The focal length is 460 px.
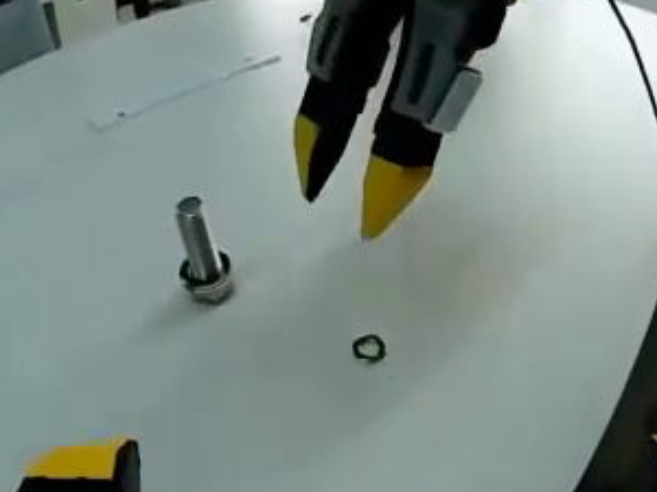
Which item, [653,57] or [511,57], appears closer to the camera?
[511,57]

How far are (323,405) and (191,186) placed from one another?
0.24 meters

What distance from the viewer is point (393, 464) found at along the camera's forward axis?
0.21 meters

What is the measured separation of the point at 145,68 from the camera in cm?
67.3

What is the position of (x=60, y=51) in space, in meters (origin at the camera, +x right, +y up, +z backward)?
(-0.635, 0.445, -0.879)

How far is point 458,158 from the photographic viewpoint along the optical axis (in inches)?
16.50

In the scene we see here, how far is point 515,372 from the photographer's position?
0.791 feet

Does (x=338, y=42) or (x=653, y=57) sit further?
(x=653, y=57)

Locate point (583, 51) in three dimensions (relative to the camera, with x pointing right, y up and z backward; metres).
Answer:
(0.492, 0.388, -0.753)

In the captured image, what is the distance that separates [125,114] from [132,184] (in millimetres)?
183

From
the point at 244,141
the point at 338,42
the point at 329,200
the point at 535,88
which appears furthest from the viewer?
the point at 535,88

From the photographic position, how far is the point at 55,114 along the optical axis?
22.37 inches

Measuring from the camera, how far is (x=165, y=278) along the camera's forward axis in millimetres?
311

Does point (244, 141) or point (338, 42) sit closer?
point (338, 42)

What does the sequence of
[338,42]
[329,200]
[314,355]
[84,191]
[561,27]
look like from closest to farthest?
1. [338,42]
2. [314,355]
3. [329,200]
4. [84,191]
5. [561,27]

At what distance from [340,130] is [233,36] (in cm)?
65.1

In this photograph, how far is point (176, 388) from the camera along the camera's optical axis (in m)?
0.24

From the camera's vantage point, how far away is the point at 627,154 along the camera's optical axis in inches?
17.13

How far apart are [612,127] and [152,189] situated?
1.722 ft

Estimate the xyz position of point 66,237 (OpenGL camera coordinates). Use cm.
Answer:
(-22.5, 0.7, -35.2)

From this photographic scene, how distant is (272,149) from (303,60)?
0.28 metres

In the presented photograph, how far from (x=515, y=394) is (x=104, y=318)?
0.26 meters

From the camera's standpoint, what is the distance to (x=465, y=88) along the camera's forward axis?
0.619 feet
